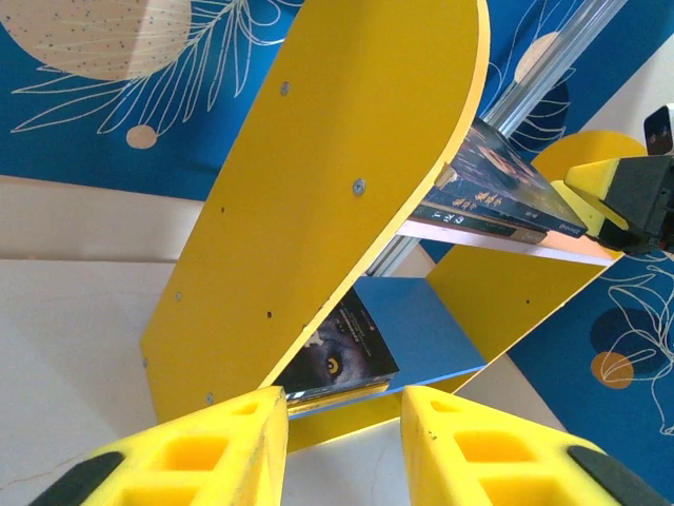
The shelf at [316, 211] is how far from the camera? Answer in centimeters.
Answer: 29.9 cm
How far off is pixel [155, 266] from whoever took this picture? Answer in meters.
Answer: 0.663 m
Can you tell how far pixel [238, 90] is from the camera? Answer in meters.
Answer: 0.534 m
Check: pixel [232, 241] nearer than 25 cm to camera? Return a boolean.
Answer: false
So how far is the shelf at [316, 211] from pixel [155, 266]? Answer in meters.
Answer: 0.460 m
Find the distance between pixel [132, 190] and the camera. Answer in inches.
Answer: 22.3 in
